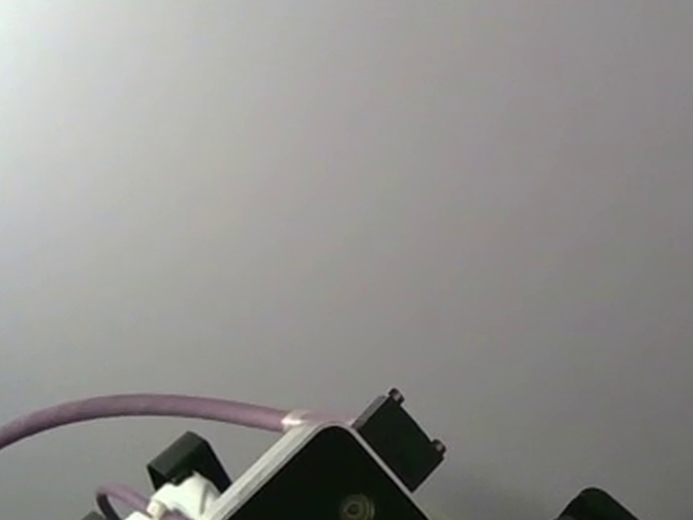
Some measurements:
More than 40 cm between the camera and point (536,297)?
Yes
More than 30 cm between the camera and point (295,509)?
No
More than 100 cm between the camera and point (275,48)?
No
More than 40 cm between the camera and point (177,106)?
Yes
